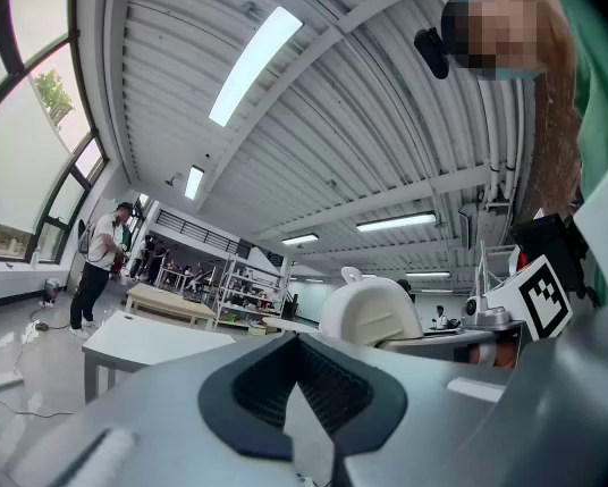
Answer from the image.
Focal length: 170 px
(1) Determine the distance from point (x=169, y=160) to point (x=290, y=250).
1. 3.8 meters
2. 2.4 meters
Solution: 1.
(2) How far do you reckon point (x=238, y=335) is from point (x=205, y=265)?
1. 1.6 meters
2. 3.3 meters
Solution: 2.
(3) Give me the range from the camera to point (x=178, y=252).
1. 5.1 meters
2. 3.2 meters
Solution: 1.
